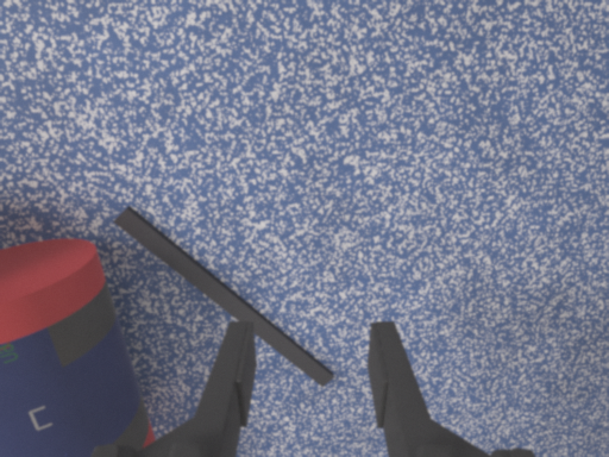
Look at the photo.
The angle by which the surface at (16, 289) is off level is 90 deg.
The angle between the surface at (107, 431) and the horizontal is 55 deg.
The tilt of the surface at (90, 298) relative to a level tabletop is 77 deg.
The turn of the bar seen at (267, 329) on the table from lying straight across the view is 47 deg.
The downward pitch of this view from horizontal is 69 deg.
